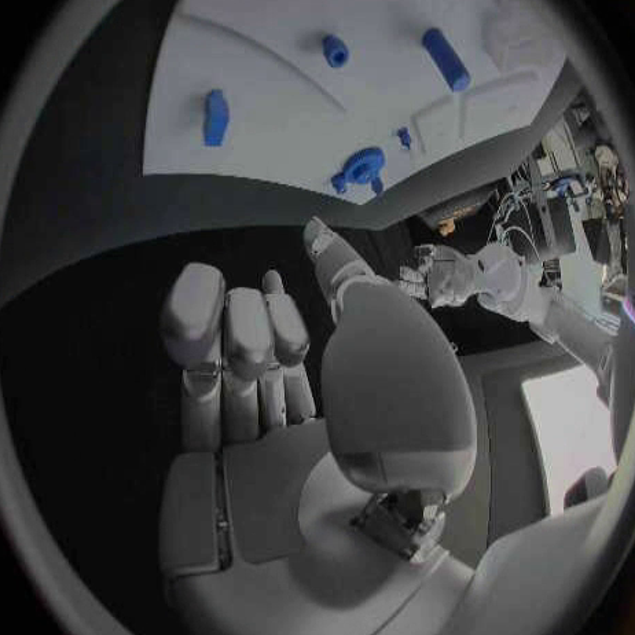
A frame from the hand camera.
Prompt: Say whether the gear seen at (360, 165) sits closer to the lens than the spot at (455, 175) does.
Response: yes

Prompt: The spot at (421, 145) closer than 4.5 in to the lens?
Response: no

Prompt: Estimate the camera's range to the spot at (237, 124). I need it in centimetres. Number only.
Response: 10.3

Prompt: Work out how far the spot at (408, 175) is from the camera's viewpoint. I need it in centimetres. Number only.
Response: 28.8

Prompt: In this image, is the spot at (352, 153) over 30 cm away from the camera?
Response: no

